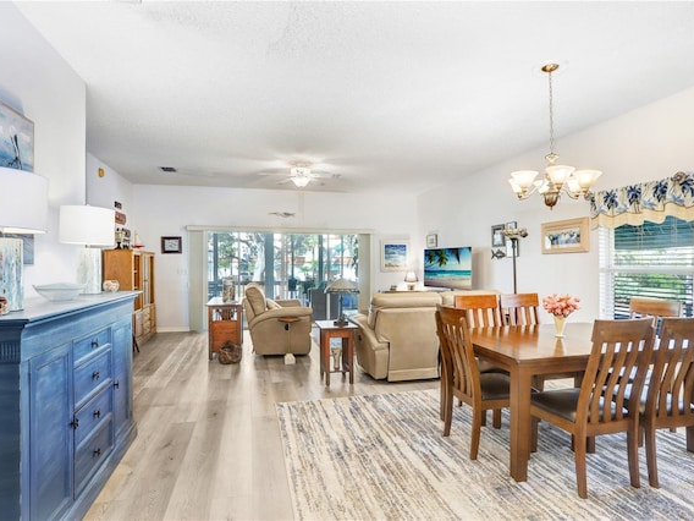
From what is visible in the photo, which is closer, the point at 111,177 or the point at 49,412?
the point at 49,412

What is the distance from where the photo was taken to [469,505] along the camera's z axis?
6.69 feet

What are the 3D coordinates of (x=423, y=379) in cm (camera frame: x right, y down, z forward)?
(82, 129, 417)

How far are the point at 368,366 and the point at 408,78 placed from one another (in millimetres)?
2847

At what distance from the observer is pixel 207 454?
256 centimetres

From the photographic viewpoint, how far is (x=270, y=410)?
3.33 meters

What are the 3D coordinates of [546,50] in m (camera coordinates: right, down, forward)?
(1.33, -1.39, 2.57)

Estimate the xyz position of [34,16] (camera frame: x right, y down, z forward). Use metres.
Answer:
(-1.77, -1.38, 2.17)

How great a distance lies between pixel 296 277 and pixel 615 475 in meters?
6.24

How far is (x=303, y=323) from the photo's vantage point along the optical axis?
200 inches

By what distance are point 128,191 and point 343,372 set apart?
5083mm

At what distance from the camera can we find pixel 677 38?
2.46 meters

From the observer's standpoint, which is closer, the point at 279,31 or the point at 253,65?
the point at 279,31

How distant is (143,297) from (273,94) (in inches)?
172

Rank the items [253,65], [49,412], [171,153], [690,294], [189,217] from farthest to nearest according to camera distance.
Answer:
[189,217] → [171,153] → [690,294] → [253,65] → [49,412]

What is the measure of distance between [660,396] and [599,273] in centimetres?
205

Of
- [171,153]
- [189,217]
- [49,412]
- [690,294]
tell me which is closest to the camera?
[49,412]

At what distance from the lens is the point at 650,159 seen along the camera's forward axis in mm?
3484

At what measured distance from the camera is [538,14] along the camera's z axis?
7.18 ft

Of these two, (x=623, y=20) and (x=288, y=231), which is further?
(x=288, y=231)

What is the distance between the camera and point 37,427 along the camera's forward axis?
155 cm

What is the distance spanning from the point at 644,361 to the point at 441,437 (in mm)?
1386

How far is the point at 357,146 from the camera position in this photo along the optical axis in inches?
185
